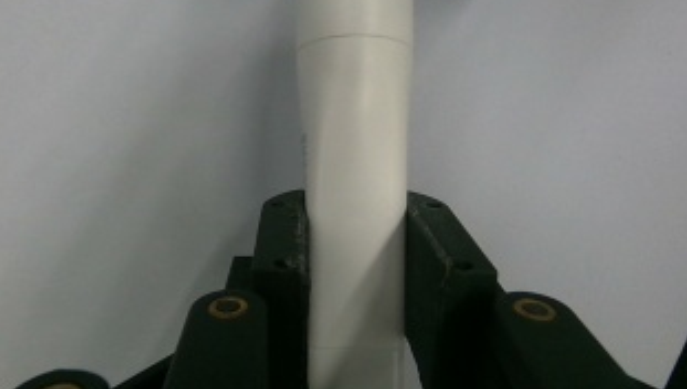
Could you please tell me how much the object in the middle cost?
I'm sorry, but I can't tell its price from the photo.
Determine whether the white plastic squeeze tube at x=354, y=142 is positioned farther from the camera than the point at x=157, y=96.
No
Give me the range from the camera to the point at x=416, y=268. Give it in cm. Roughly is fine.
About 9 cm
What distance separates the point at x=54, y=352 from the camera, in cm? Roughly is fine.
About 13 cm
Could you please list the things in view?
A white tube-shaped object, dark gripper fingers, and a pale grey background.
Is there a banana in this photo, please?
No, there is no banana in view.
The point at x=151, y=58 is further than the point at x=310, y=116 by how much, in cm? Roughly is fine.
About 4 cm
